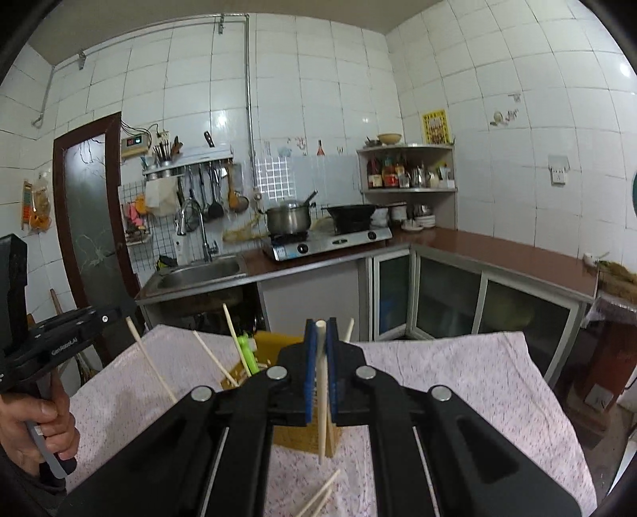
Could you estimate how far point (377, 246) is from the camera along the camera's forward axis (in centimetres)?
135.2

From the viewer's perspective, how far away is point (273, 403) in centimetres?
6.4

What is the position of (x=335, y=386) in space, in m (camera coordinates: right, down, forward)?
(0.005, 0.040, 0.071)

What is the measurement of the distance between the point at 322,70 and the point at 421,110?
867 millimetres

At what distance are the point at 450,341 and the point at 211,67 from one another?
1.982m

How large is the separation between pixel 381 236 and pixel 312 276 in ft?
1.556

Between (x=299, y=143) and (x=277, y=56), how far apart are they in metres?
0.758

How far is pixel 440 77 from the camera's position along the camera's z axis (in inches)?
51.76

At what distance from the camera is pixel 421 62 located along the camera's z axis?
139.8 cm

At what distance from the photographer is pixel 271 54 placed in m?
1.306

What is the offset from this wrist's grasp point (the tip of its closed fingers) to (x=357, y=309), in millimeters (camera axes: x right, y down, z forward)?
(226, 252, 1301)

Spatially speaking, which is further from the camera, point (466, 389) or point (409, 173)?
point (409, 173)

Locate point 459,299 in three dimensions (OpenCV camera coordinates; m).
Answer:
(0.755, 0.208, 1.158)

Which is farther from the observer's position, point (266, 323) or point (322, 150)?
point (322, 150)

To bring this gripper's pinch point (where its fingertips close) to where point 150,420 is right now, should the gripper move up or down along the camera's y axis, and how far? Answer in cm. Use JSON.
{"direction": "down", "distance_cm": 26.1}

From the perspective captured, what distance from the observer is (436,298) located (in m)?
1.331

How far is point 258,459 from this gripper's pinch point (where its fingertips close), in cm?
9.0

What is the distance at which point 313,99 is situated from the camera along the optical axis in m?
1.532

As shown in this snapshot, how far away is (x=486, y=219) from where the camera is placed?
1378 mm

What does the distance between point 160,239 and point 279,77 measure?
1399 millimetres

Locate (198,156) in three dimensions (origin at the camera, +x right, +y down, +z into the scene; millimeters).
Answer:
(-731, -640, 1265)

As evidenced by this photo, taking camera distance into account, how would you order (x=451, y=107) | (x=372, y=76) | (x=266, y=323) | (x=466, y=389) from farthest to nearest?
(x=372, y=76)
(x=451, y=107)
(x=266, y=323)
(x=466, y=389)

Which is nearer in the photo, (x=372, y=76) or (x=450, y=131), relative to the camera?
(x=450, y=131)

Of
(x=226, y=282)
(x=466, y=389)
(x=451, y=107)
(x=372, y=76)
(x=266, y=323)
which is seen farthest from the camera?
(x=372, y=76)

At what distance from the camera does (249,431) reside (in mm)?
48

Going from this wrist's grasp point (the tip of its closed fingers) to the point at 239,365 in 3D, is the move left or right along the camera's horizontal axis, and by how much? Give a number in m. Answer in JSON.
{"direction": "left", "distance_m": 0.117}

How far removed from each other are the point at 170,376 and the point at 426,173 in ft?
5.971
